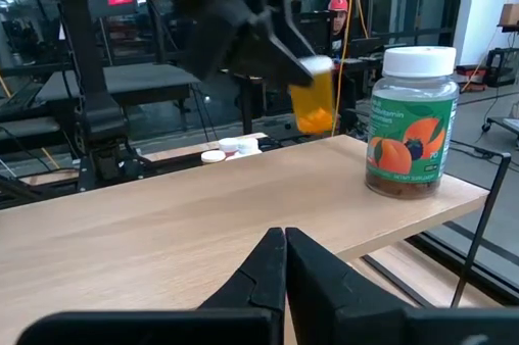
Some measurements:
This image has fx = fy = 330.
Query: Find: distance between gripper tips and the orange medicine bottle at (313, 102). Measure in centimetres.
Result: About 25.0 centimetres straight-line.
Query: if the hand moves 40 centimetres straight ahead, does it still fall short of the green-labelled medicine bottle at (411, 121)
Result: nope
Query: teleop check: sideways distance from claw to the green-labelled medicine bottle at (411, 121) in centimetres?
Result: Probably 10.7 centimetres to the right.
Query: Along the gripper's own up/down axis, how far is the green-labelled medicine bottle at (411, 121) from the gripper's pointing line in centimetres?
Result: It's 1.1 centimetres up.
